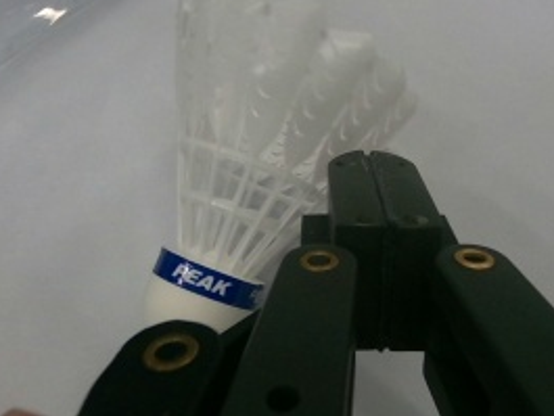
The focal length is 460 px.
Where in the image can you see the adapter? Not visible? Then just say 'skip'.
skip
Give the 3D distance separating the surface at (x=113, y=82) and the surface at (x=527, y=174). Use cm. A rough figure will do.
14
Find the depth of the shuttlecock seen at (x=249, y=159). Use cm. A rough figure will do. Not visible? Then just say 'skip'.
12
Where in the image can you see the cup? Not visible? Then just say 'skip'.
skip
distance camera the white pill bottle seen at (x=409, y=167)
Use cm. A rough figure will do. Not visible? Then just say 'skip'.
skip
